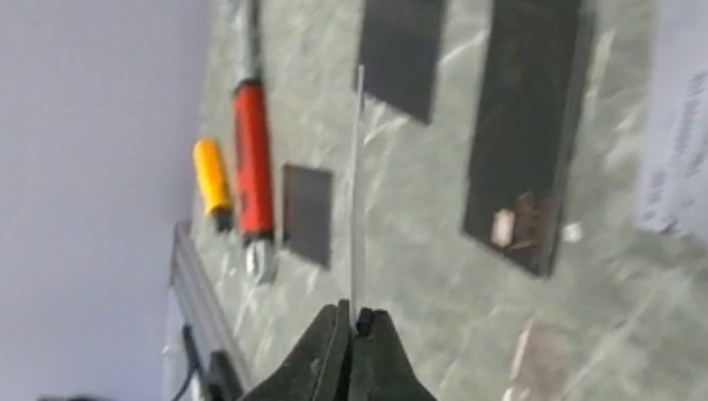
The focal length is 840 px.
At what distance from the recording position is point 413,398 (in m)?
0.098

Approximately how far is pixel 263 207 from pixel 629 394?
34.1 centimetres

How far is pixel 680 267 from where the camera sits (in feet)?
0.708

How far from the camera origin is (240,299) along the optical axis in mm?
624

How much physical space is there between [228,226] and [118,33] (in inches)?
8.30

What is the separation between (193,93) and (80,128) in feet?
0.337

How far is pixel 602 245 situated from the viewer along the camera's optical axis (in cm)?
24.5

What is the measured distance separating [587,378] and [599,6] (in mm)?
112

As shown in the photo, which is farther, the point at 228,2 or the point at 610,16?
the point at 228,2

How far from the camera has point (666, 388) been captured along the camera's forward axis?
21.9 cm

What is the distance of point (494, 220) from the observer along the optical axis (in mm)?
295

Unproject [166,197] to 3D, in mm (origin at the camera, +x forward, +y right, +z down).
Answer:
(797, -176, -2)

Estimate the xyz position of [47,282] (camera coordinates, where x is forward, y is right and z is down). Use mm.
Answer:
(792, -286, 77)

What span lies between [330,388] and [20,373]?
80.3cm

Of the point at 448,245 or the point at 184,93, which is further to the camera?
the point at 184,93

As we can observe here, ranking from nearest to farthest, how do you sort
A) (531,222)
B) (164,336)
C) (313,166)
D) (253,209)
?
(531,222) < (313,166) < (253,209) < (164,336)

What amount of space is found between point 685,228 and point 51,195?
0.651 m

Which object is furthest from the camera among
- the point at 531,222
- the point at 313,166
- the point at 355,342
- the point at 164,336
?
the point at 164,336

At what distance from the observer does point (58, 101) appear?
0.724 m

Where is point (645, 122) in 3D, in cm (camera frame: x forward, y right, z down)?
(22.9, 8.1, -2.2)

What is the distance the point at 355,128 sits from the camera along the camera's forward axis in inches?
16.47

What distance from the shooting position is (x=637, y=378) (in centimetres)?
23.0
